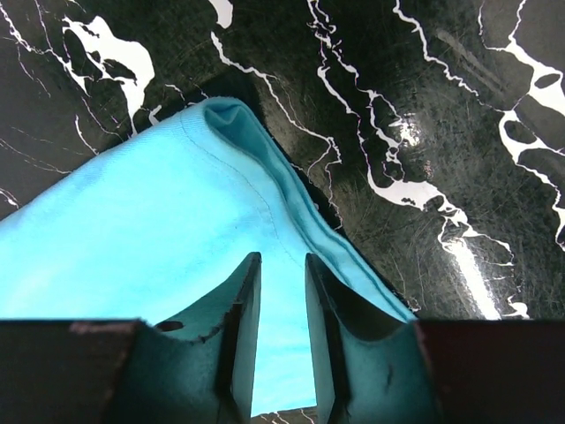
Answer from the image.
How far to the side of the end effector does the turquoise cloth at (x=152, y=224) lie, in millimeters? 70 left
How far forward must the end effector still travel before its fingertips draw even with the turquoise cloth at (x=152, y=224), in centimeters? 3.6
